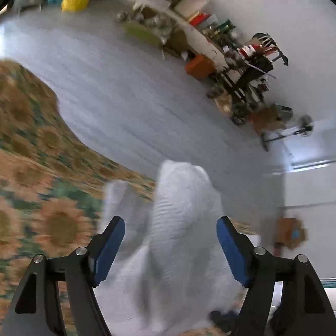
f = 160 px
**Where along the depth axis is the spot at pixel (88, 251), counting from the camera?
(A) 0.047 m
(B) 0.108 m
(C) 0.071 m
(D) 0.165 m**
C

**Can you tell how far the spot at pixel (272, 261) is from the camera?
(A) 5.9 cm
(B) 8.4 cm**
A

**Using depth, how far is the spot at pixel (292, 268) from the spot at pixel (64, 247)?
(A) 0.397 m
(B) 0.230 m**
B

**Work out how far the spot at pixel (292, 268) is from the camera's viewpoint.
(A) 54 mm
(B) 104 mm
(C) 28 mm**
A

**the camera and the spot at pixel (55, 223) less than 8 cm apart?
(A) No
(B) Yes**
A

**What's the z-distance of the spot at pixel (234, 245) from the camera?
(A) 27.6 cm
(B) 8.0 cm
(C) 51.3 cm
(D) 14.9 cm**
B

